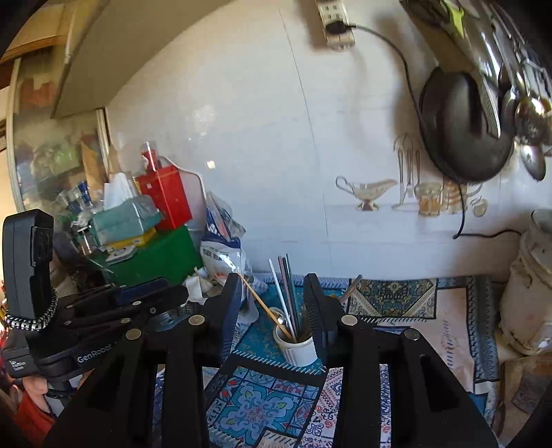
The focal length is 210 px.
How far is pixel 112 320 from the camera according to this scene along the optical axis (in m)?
0.11

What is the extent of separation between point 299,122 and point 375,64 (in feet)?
0.69

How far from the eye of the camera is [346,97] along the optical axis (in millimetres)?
339

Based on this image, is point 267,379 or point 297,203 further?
point 297,203

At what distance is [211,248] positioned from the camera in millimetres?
533

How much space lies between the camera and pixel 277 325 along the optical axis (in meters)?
0.40

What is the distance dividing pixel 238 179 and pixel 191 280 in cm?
29.4

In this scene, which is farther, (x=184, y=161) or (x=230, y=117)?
(x=184, y=161)

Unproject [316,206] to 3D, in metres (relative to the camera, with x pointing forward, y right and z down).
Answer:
(0.475, 0.106, -0.049)

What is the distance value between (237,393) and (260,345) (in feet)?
0.46

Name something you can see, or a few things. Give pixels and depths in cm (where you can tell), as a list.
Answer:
- patterned cloth (259, 410): 29.6 cm
- dark pan (462, 131)

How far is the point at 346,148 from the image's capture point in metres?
0.39

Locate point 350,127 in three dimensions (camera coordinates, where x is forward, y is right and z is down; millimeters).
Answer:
(365, 159, -198)

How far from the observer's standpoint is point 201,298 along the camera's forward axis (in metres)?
0.50

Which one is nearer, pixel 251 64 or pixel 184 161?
pixel 251 64

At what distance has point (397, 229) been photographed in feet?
1.34

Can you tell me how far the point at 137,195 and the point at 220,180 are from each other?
10.02 inches

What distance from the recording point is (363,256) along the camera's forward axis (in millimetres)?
475
